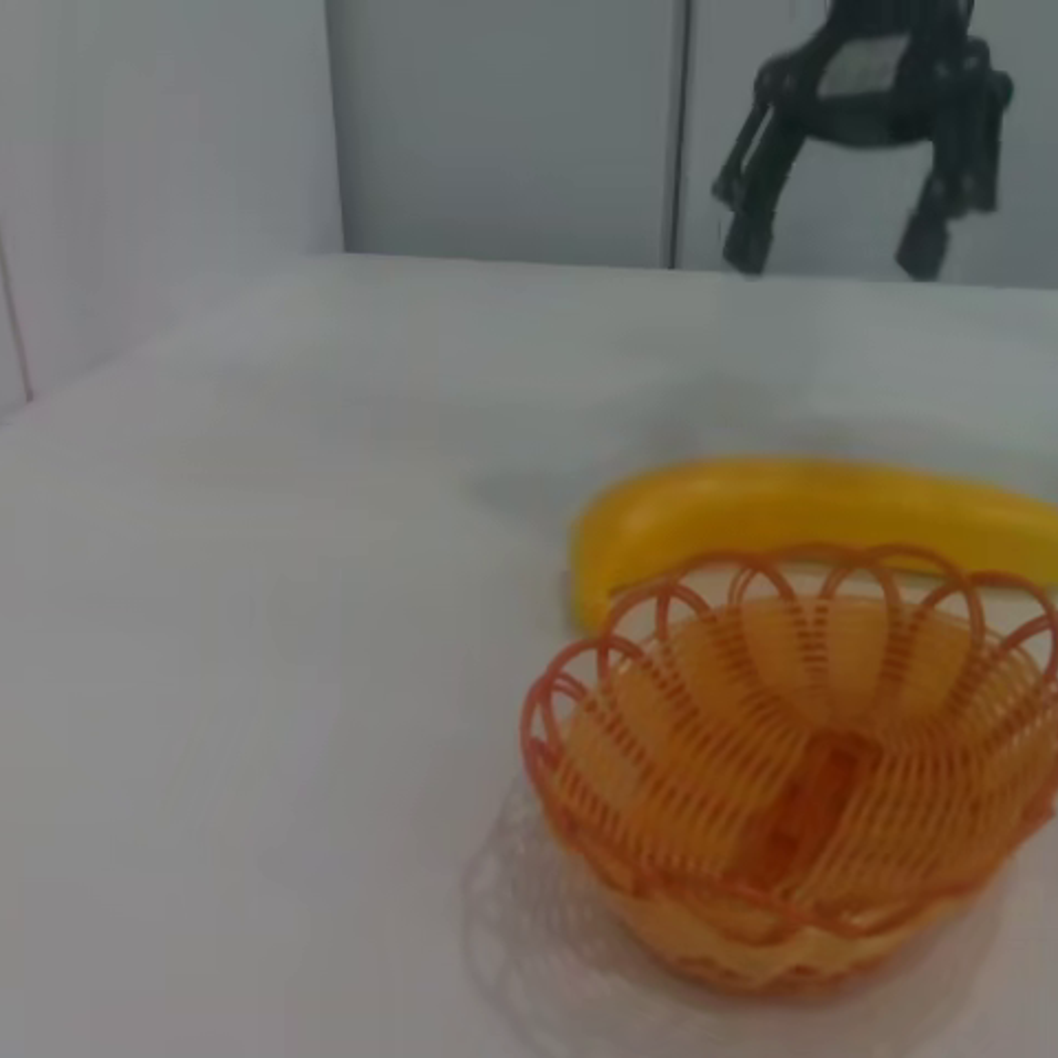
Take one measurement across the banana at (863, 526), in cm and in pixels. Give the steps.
Real size ≈ 17.1 cm
Edges: (567, 554), (1056, 508)
Apparent size = √((1056 − 567)² + (554 − 508)²) = 491 px
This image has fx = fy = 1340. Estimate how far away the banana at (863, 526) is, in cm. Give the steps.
Distance = focal length × real size / apparent size = 1340 × 17.1 / 491 = 46.7 cm
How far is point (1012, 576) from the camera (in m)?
0.46
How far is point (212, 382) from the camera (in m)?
0.72
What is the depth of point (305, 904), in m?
0.34
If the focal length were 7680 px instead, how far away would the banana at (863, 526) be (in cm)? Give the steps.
Distance = focal length × real size / apparent size = 7680 × 17.1 / 491 = 267.5 cm
